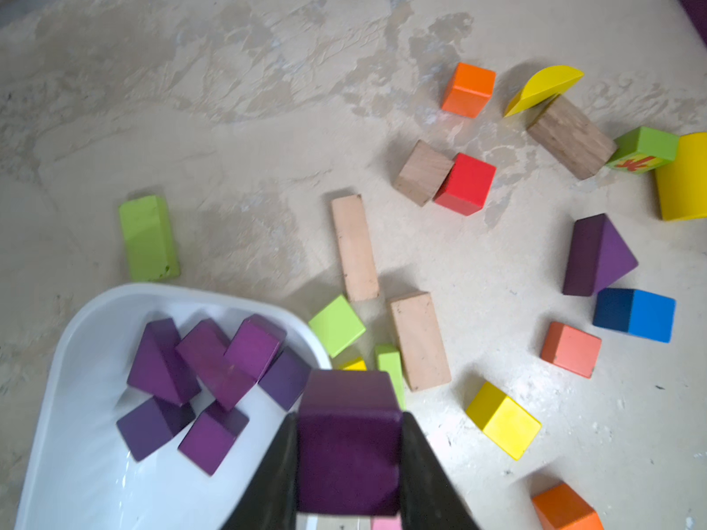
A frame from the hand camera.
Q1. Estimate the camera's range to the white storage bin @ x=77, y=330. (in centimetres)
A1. About 16.7 cm

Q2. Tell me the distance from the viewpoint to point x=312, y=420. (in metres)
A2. About 0.084 m

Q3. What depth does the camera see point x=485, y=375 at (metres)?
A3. About 0.231 m

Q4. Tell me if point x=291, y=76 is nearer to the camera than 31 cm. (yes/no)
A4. Yes

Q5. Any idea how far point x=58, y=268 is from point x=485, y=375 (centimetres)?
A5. About 34.4 cm

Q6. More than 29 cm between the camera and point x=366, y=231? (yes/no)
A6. No

